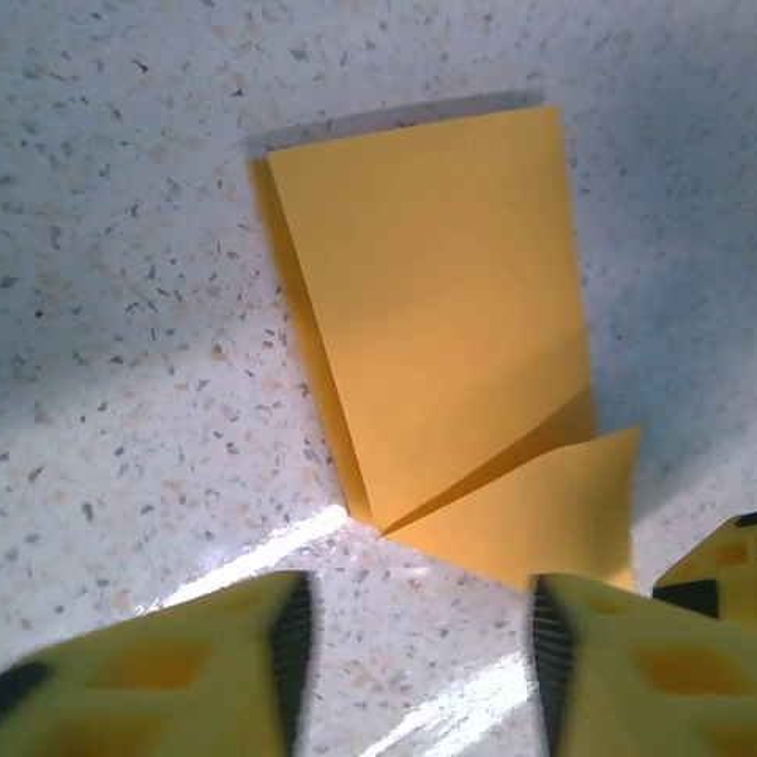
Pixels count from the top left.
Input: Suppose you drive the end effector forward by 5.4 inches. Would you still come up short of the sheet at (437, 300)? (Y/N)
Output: N
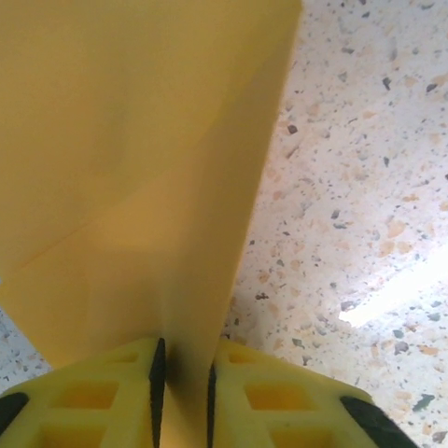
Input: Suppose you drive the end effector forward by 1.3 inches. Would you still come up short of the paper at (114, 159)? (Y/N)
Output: N
